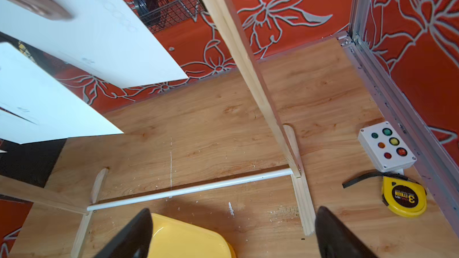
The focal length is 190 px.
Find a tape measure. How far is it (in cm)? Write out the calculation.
Location: (404, 194)
Edges: (382, 200), (395, 173)
Apparent size = √((395 - 382)² + (200 - 173)²) = 30 px
Actual size ≈ 5.5 cm
Depth = focal length · actual size / apparent size = 190 · 5.5 / 30 = 34.8 cm
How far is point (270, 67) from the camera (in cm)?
63.5
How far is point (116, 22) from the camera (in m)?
0.14
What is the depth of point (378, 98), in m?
0.47
